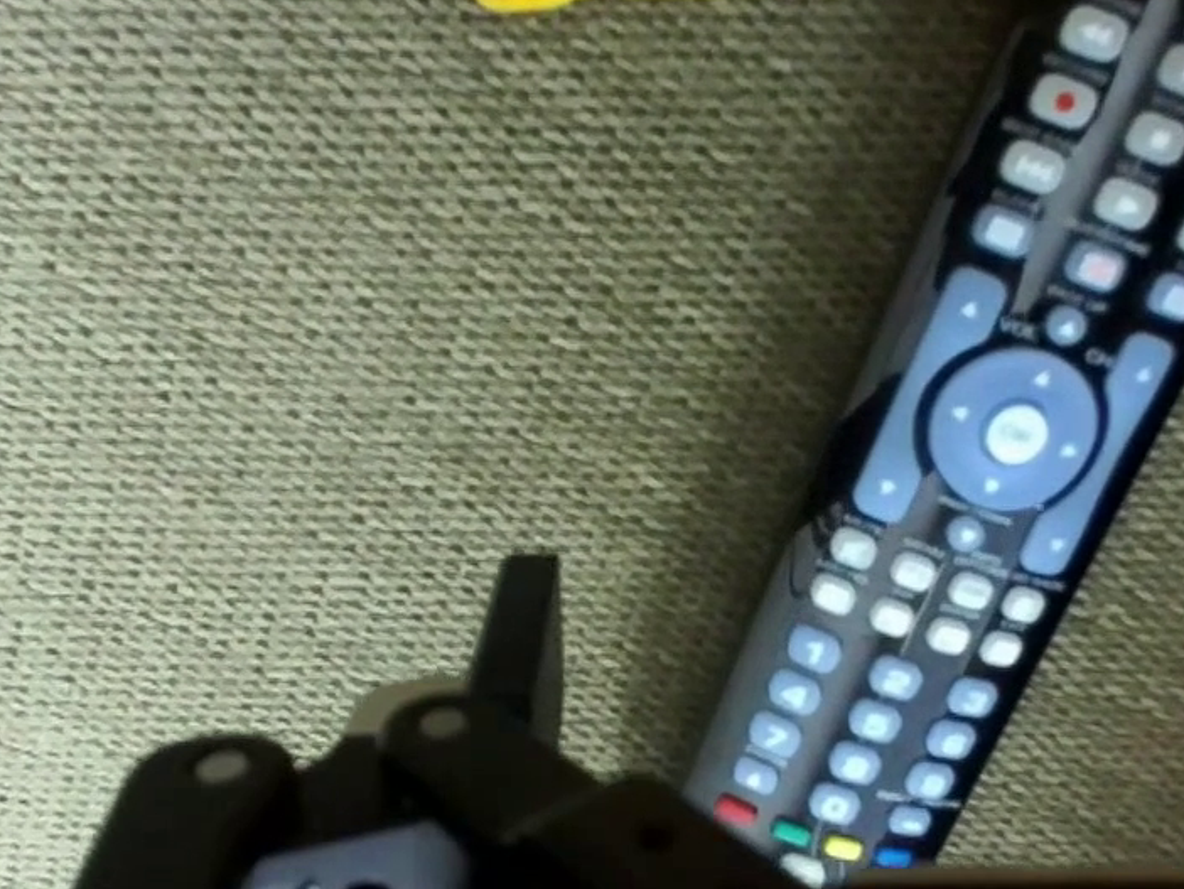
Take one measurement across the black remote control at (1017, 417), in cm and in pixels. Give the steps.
True size ≈ 4.6 cm
Edge pixels: (876, 343), (1133, 478)
Size in the image = √((1133 - 876)² + (478 - 343)²) = 290 px
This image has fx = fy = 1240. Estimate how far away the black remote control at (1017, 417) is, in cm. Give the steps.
Distance = focal length · true size / size in the image = 1240 · 4.6 / 290 = 19.7 cm
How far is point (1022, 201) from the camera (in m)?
0.180
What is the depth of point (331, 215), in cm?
19.9
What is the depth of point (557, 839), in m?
0.091
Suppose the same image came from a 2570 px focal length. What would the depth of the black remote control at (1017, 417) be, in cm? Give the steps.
Distance = focal length · true size / size in the image = 2570 · 4.6 / 290 = 40.8 cm
